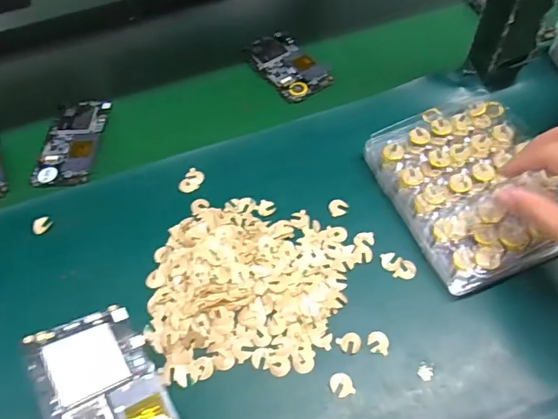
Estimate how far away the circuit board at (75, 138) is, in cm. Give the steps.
Edge pixels: (110, 101), (33, 186)
True size: about 13.0 cm
Size in the image = sqrt((110 - 33)^2 + (186 - 101)^2) = 115 px
Focal length: about 460 px
Depth = focal length * true size / size in the image = 460 * 13.0 / 115 = 52.0 cm
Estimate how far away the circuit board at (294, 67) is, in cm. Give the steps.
Edge pixels: (258, 39), (315, 93)
True size: about 9.7 cm
Size in the image = sqrt((315 - 258)^2 + (93 - 39)^2) = 79 px
Depth = focal length * true size / size in the image = 460 * 9.7 / 79 = 56.5 cm
